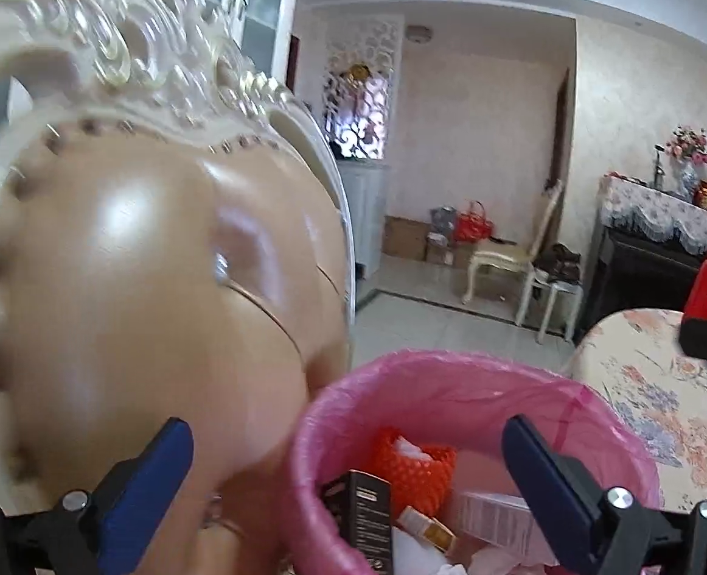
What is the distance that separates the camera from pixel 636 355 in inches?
17.44

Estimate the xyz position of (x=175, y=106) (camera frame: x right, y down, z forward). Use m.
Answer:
(-0.116, -0.122, 0.207)

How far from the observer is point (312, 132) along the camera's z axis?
418mm

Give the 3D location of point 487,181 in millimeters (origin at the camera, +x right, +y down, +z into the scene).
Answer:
(1437, -1157, 3779)

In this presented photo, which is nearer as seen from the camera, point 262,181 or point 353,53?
point 262,181

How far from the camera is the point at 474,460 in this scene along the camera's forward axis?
31.1 centimetres

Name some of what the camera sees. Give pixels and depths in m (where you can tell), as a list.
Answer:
- pink-lined trash bin (478, 384): 0.296 m
- tufted chair (156, 304): 0.131 m
- orange foam net (413, 466)
- small orange-and-white box (425, 526): 0.225 m
- black carton (365, 515): 0.218 m
- pale pink-white carton (502, 523): 0.217 m

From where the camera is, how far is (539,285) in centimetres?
234.0

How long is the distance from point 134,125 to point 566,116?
3.79 metres

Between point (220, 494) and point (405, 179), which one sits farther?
point (405, 179)

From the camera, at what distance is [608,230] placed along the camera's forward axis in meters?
2.01

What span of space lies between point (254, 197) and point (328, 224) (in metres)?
0.16

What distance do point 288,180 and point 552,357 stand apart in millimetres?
2333

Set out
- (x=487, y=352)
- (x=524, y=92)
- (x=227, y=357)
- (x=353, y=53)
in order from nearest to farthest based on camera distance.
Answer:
(x=227, y=357) < (x=487, y=352) < (x=353, y=53) < (x=524, y=92)

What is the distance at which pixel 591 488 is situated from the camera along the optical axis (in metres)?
0.07

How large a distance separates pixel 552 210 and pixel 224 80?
9.045ft

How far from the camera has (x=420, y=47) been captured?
3572 mm

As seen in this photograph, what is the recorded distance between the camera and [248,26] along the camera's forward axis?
1262 millimetres
